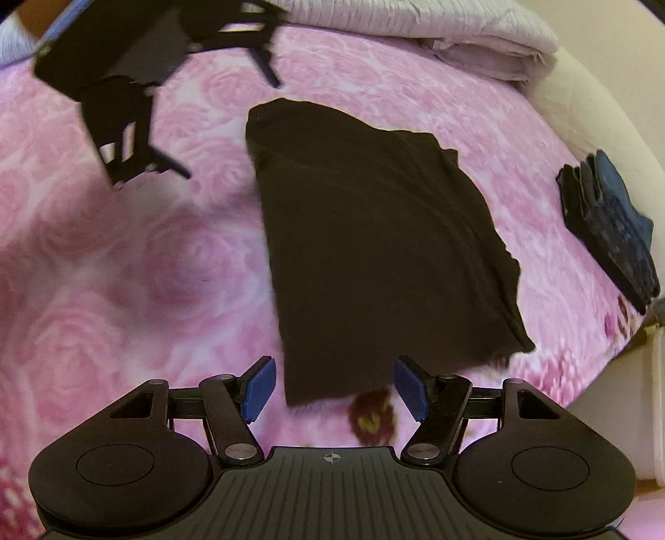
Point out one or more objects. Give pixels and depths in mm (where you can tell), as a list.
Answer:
- bed (124, 266): 187 mm
- rolled grey quilt (436, 25)
- black garment (374, 249): 239 mm

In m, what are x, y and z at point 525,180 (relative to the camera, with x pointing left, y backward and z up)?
(-0.358, -0.428, 0.179)

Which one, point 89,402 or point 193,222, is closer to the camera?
point 89,402

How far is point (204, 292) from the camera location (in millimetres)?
200

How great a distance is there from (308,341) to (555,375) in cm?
30.3

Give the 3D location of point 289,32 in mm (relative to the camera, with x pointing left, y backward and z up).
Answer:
(69, -413, 463)

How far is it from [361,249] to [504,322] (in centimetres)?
15.0

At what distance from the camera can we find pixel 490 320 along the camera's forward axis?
9.35 inches

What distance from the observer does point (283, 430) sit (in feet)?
0.57

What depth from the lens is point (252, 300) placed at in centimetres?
20.9

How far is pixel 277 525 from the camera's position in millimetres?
35

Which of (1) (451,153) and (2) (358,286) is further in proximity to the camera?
(1) (451,153)

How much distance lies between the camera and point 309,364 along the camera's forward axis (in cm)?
18.6

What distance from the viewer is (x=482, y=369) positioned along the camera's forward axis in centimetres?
23.7

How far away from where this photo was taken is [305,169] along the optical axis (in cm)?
25.7

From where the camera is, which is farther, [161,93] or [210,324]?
[161,93]

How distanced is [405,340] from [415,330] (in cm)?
1.3

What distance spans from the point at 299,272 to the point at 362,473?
173 mm
